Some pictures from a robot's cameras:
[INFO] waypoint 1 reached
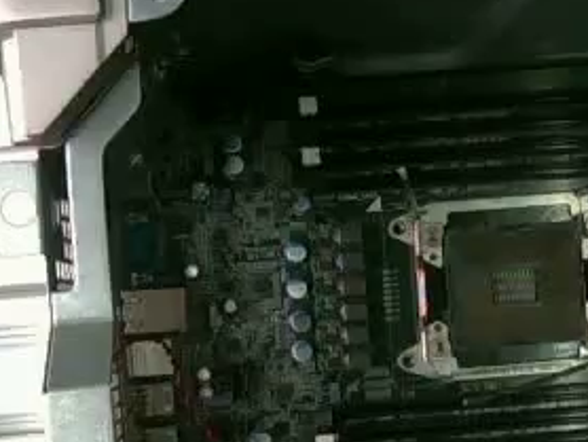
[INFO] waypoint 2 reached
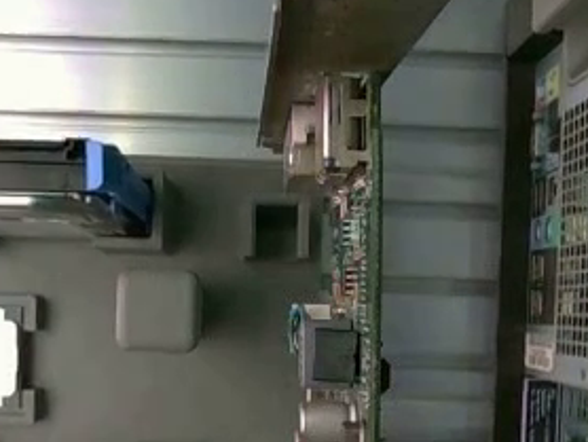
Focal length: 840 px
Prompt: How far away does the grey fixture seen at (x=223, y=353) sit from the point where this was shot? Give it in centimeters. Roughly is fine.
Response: 43 centimetres.

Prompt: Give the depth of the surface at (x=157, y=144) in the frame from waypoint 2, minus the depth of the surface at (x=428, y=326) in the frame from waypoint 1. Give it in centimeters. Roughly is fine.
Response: 9 centimetres.

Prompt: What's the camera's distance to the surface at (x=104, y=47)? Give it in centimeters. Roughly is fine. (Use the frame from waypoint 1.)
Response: 21 centimetres.

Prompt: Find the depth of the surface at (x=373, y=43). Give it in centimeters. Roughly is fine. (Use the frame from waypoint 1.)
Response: 33 centimetres.

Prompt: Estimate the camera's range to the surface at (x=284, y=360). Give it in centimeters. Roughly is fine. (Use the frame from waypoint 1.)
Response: 35 centimetres.

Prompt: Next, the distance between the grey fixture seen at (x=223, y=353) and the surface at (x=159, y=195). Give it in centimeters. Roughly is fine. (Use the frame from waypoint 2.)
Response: 9 centimetres.

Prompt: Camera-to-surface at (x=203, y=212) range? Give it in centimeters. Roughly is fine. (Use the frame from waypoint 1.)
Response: 35 centimetres.

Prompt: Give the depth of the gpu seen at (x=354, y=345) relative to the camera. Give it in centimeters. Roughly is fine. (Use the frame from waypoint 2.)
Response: 14 centimetres.

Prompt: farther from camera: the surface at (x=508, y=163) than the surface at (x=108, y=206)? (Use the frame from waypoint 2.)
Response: Yes.

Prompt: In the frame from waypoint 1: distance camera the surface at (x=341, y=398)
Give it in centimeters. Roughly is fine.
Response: 35 centimetres.

